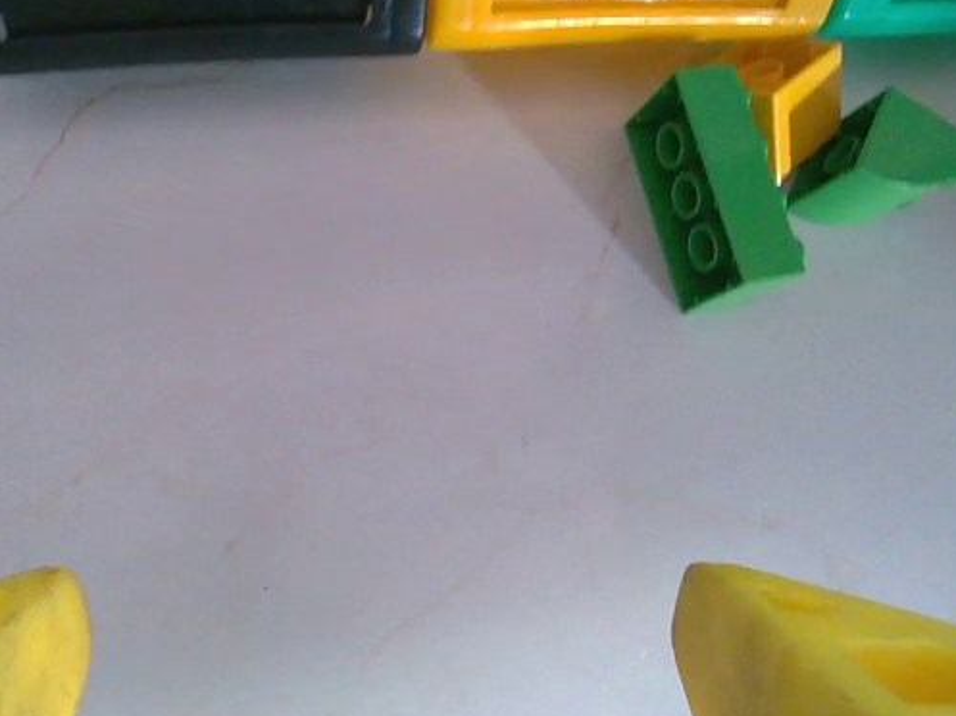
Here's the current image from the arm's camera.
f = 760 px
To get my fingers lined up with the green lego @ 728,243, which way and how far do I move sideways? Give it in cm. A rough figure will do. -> right by 10 cm
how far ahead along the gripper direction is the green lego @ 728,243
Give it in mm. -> 129 mm
